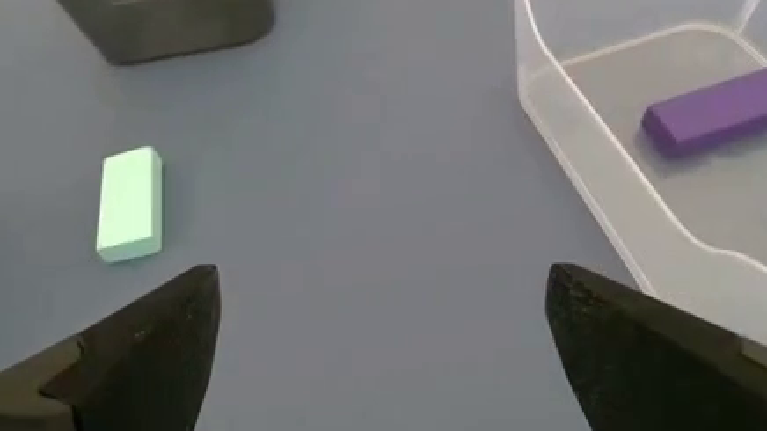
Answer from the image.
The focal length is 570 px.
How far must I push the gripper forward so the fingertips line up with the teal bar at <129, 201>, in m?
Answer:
0.172 m
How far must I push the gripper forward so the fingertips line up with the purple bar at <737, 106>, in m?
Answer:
0.154 m
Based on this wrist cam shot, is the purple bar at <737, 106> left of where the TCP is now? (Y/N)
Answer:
N
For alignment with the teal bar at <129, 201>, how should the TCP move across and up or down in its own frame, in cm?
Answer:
left: 11.1 cm / down: 5.2 cm
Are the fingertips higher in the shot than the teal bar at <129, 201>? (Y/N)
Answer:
N
